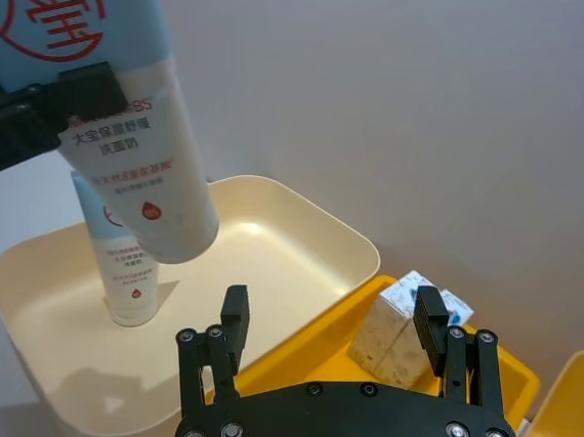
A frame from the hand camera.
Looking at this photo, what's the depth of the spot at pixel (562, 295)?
roughly 341 millimetres
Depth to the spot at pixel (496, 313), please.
roughly 391 millimetres
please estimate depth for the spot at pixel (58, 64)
roughly 121 millimetres
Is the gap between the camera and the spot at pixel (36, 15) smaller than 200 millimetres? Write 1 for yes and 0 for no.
1
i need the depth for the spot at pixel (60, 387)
roughly 365 millimetres
